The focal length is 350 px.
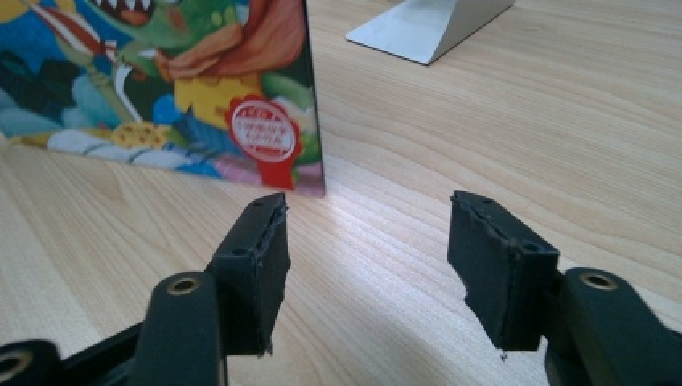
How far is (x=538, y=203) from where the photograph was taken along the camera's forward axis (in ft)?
0.532

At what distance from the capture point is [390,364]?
12.1 cm

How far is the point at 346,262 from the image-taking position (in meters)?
0.149

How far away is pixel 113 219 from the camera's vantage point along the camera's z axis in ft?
0.577

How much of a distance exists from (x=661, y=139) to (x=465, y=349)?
0.162m

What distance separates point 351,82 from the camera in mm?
244

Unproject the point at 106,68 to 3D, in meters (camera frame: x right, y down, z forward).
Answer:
(-0.113, -0.060, 0.168)

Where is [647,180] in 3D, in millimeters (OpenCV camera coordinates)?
(146, -6, 165)

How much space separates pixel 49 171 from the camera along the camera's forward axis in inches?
8.12

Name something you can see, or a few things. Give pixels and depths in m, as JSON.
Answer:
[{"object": "red seal", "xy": [264, 139], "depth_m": 0.164}]

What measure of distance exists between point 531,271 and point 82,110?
0.738 ft

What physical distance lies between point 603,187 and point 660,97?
0.093 m

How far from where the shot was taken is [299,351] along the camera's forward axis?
0.414 ft

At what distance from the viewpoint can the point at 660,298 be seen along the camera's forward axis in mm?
129

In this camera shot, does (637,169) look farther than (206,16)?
Yes

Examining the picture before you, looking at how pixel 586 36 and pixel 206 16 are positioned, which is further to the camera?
pixel 586 36

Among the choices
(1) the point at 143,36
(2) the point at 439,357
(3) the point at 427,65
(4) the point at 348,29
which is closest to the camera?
(2) the point at 439,357

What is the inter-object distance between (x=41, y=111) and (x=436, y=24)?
0.932ft
